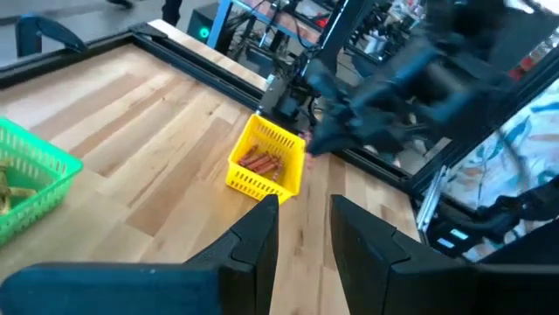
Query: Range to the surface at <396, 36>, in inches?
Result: 65.8
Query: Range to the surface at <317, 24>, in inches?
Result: 63.7
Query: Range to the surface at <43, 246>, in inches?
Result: 10.8
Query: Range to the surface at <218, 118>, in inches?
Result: 21.9
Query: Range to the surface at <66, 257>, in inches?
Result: 10.9
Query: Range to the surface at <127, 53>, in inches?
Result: 22.4
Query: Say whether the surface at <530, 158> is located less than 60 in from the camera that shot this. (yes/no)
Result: No.
